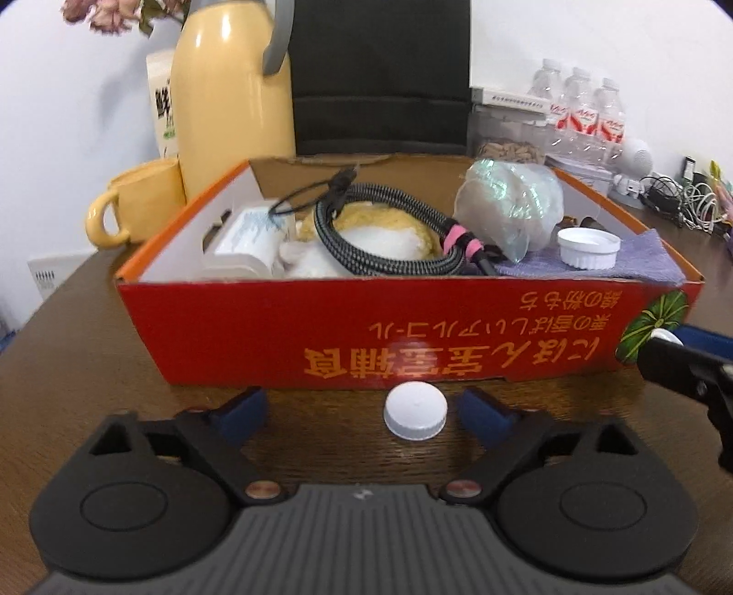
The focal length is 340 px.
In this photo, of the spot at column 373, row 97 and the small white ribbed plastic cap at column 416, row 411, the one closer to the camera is the small white ribbed plastic cap at column 416, row 411.
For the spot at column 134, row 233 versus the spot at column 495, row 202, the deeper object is the spot at column 134, row 233.
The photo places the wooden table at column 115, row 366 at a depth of 0.18m.
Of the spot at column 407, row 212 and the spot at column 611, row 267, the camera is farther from the spot at column 407, row 212.
